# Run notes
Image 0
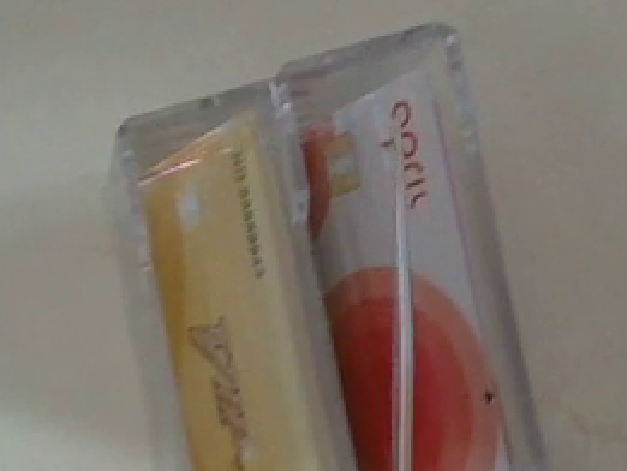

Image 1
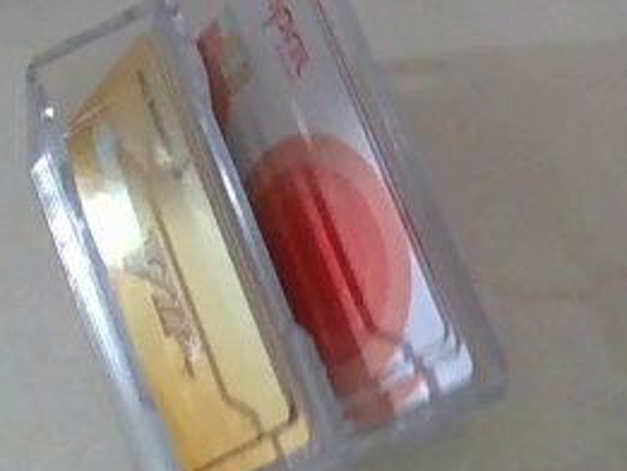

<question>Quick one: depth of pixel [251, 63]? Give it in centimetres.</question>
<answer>19.3</answer>
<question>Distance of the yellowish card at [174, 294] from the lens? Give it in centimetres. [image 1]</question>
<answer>20.4</answer>
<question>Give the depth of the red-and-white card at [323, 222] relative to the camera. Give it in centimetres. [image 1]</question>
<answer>18.5</answer>
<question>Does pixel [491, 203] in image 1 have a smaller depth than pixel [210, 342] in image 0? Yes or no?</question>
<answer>no</answer>
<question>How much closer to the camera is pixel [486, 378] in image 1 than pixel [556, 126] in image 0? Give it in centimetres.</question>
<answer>4.9</answer>
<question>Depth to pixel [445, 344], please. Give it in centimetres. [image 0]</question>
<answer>16.5</answer>
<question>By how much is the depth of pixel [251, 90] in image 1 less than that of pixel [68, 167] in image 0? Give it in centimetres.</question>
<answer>4.2</answer>
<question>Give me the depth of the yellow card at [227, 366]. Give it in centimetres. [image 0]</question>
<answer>19.2</answer>
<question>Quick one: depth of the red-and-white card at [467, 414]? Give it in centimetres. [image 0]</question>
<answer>16.3</answer>
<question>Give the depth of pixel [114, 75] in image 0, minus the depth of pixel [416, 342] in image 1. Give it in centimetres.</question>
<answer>5.9</answer>
